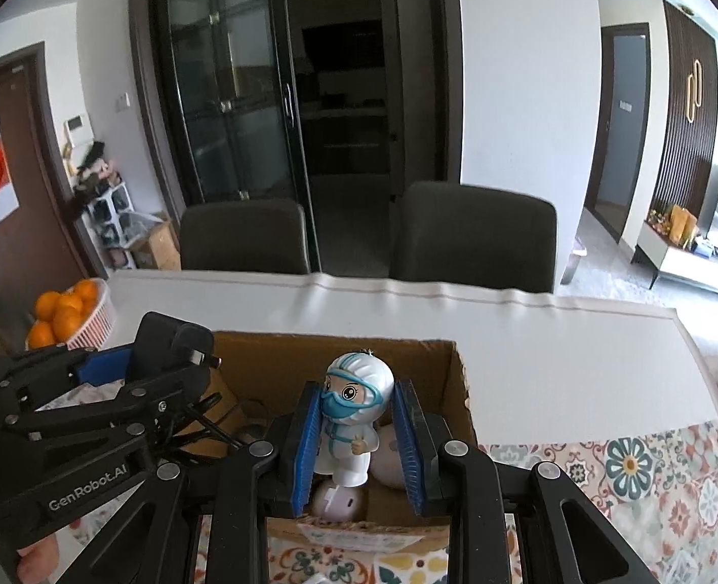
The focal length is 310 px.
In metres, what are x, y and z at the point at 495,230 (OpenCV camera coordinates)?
(0.304, -0.140, 0.640)

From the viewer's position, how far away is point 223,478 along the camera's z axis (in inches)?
2.36

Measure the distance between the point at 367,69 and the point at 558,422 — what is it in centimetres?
330.3

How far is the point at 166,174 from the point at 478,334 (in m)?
1.760

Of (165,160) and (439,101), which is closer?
(439,101)

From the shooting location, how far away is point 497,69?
0.879 m

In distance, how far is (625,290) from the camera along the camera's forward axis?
1.616 m

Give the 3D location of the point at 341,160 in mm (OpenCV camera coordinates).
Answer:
(-188, -1403, 3123)

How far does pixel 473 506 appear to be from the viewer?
52 mm

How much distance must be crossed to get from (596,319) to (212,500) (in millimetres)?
610

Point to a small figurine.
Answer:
(355, 417)

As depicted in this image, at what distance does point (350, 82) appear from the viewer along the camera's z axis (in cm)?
268.8

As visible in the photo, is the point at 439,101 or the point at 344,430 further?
the point at 439,101

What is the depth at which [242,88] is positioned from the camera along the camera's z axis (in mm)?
1193

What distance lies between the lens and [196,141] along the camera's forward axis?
4.549 ft

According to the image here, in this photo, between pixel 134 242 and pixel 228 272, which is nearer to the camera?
pixel 228 272

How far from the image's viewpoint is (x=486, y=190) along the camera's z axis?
2.093ft

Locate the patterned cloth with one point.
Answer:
(656, 493)

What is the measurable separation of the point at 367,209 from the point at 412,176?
1.127 meters
